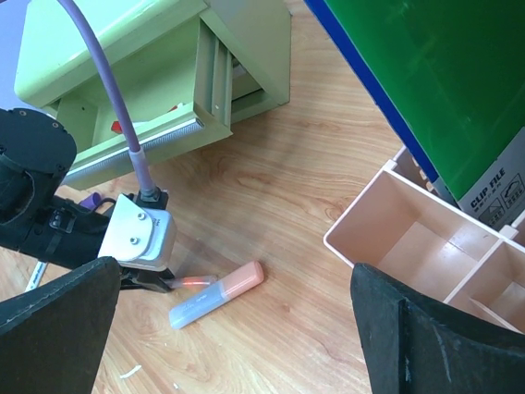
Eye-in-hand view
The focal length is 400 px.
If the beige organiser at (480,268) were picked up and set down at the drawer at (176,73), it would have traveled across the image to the left.
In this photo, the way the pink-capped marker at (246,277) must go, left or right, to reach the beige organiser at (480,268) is right.
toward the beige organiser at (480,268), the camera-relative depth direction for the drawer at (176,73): closer
